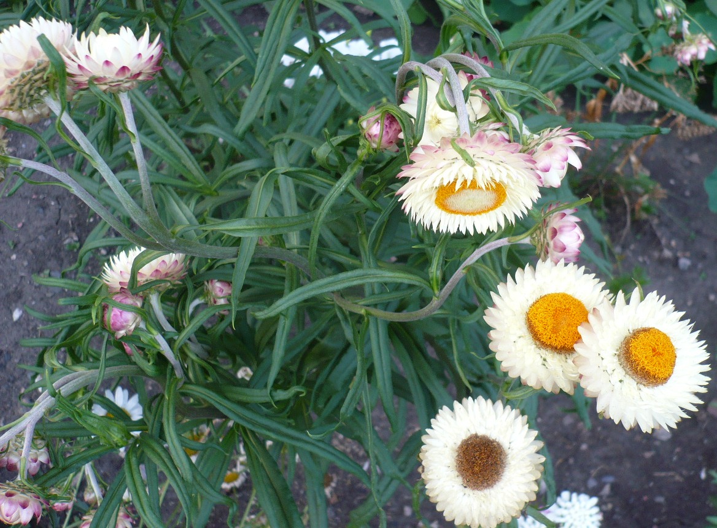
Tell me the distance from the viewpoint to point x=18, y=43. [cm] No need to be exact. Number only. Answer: 34
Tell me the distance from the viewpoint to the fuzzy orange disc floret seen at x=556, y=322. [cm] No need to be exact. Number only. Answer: 37
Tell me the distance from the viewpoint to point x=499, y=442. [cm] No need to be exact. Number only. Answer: 40
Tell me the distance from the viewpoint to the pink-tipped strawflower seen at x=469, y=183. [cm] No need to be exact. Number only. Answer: 36
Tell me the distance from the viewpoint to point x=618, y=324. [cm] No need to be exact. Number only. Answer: 36
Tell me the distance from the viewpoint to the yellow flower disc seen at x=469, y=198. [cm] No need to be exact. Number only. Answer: 37
